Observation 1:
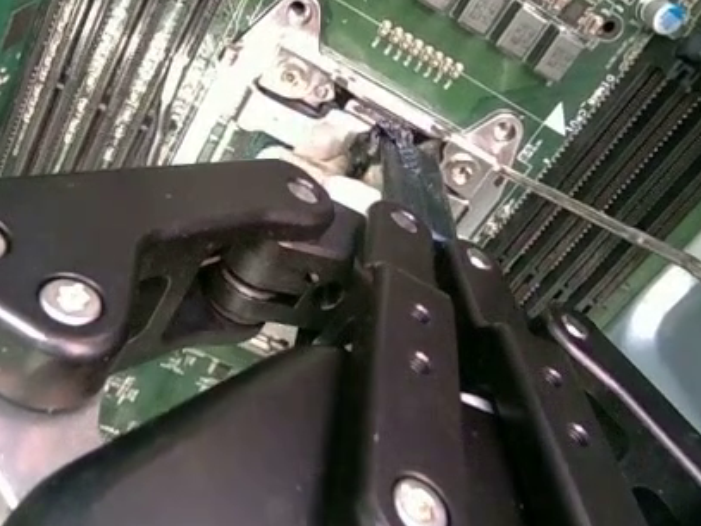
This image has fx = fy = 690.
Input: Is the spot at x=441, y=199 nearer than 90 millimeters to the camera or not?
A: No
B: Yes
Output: A
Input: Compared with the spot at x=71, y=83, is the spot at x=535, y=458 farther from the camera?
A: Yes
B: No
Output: B
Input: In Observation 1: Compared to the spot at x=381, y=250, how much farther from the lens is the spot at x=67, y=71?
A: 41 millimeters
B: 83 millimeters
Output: A
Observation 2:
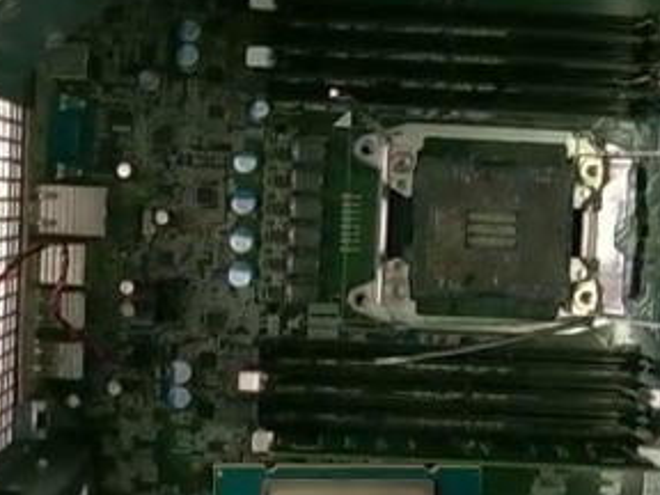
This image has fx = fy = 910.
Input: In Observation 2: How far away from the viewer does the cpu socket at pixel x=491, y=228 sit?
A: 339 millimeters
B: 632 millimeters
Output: A
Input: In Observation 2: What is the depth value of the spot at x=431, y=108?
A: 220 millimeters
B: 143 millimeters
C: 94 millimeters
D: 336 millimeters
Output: D
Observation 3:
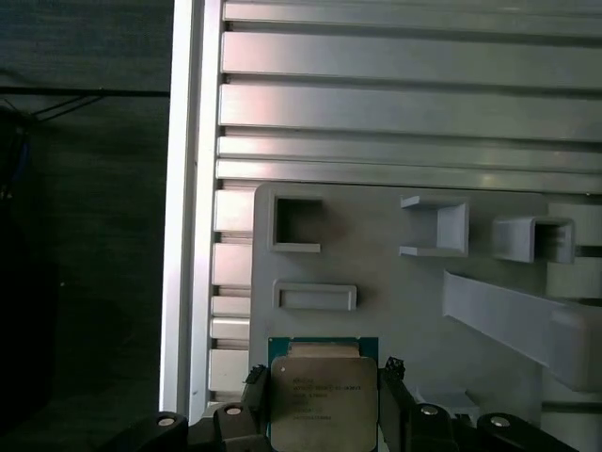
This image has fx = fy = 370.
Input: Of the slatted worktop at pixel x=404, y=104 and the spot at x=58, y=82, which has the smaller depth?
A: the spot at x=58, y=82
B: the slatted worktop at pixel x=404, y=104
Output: B
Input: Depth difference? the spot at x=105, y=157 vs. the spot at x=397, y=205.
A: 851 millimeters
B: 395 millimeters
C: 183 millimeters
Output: A
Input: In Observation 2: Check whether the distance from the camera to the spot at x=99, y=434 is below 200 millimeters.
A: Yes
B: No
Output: B
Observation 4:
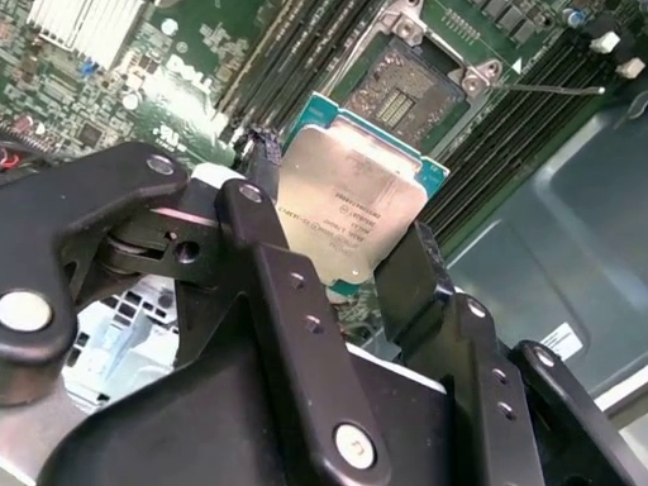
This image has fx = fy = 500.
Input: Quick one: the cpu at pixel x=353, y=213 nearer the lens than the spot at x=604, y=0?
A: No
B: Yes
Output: B
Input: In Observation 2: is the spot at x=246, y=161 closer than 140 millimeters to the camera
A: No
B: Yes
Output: A
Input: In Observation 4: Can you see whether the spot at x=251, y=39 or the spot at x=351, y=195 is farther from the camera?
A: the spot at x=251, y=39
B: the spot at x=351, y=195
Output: A
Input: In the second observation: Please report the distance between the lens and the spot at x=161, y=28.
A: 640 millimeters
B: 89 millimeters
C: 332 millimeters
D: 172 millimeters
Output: C
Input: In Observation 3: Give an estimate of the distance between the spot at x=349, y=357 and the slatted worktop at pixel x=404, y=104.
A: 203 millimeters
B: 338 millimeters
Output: A
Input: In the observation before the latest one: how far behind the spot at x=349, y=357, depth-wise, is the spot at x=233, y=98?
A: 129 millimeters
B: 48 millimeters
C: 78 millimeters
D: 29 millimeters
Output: A
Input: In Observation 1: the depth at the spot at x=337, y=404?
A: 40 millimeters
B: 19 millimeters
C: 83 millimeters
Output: C
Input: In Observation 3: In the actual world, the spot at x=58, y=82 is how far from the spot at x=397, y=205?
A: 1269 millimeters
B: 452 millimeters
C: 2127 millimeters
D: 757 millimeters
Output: A
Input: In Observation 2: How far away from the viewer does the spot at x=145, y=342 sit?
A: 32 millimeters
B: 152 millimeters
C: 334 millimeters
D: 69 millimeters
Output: C
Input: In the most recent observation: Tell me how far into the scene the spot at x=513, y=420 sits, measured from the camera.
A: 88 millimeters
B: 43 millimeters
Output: A
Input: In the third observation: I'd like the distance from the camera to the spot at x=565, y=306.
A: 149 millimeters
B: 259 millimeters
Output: A
